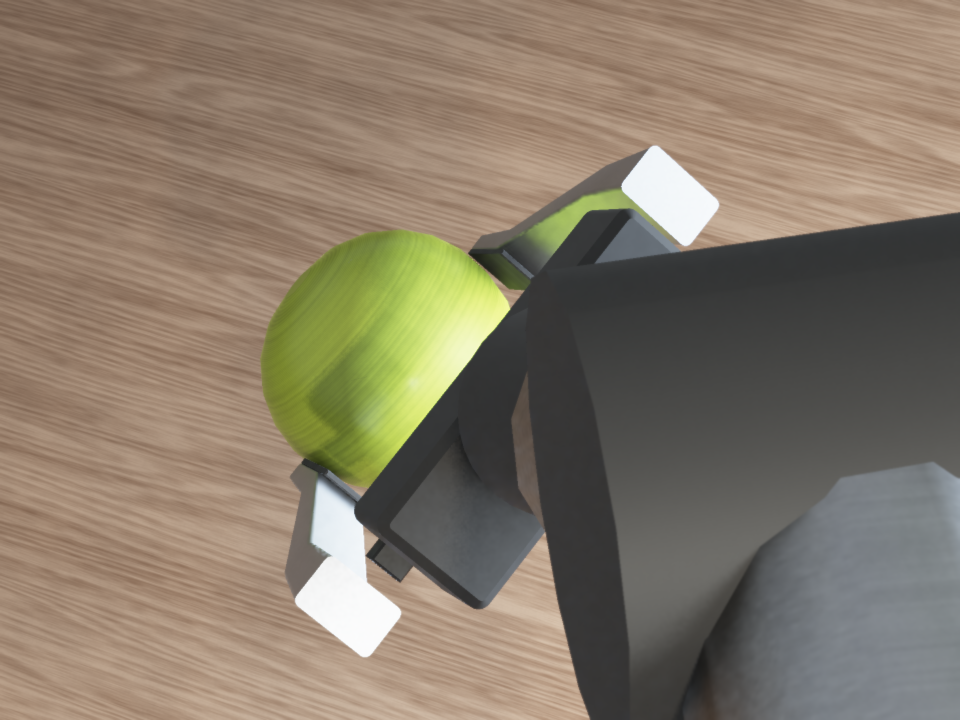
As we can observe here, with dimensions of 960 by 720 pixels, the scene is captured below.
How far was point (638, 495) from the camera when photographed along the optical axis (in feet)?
0.849

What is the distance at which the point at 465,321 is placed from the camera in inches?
20.21

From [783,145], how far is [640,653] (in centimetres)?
71.7

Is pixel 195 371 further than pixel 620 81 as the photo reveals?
No

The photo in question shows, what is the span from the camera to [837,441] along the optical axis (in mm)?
262

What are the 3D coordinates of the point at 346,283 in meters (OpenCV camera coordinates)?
(-0.033, -0.019, 0.513)

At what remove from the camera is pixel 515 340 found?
1.286ft

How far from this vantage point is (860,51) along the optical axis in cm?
99.7

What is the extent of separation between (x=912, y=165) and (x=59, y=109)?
403 millimetres

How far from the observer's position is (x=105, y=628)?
0.788m

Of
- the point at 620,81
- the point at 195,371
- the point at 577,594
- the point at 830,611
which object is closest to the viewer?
the point at 830,611

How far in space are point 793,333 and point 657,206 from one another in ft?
0.621

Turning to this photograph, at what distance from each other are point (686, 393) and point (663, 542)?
0.019m

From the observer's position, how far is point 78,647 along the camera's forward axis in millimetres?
783

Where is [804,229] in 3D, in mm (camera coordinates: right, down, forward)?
(146, -59, 920)

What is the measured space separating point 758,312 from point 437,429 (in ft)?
0.516

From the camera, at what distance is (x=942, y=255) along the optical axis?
0.278 m

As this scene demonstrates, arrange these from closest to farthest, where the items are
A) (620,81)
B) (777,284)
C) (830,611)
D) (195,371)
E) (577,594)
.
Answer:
(830,611), (777,284), (577,594), (195,371), (620,81)

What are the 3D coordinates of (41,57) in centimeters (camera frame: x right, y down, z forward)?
(-21.4, -14.8, 100.0)

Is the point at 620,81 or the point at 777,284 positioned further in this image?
the point at 620,81

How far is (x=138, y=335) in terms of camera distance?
2.900 ft

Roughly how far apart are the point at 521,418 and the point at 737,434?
3.67 inches

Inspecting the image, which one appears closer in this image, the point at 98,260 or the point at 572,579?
the point at 572,579
